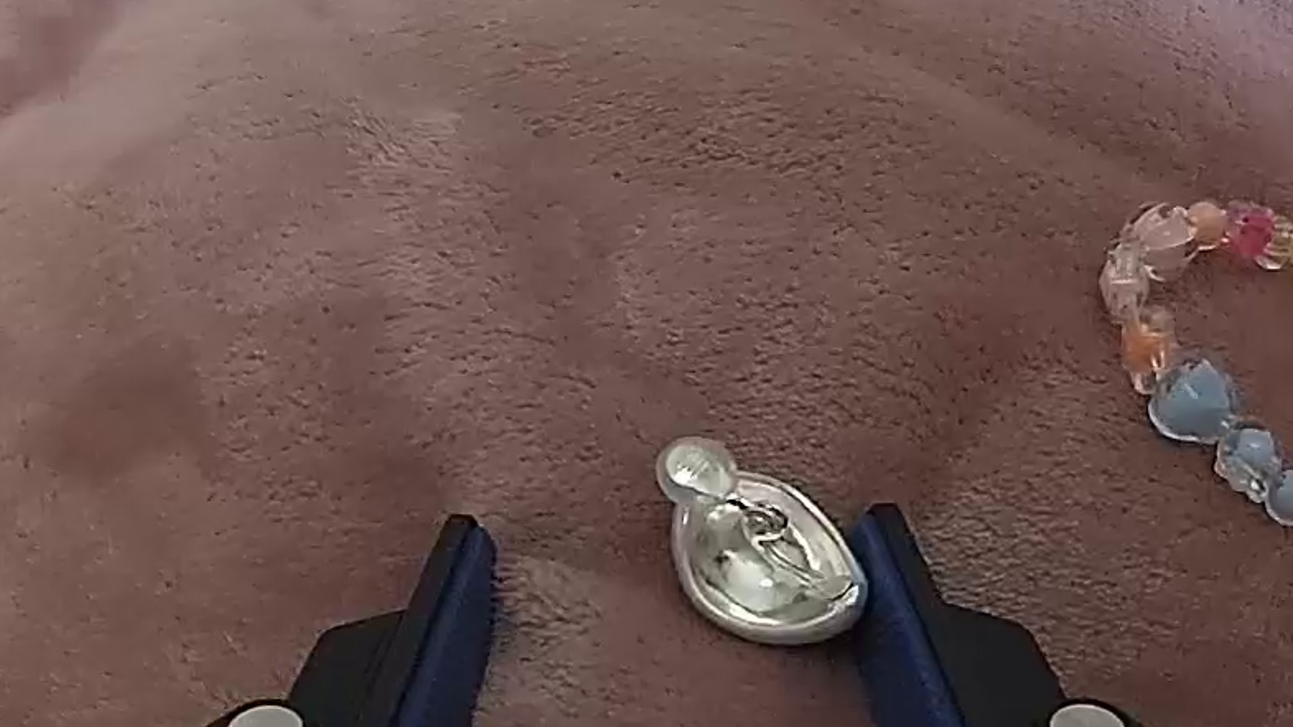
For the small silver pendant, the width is 2.3 cm.
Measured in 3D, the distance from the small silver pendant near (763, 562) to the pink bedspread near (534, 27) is 10.6 cm.
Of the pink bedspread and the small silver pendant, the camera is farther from the pink bedspread.
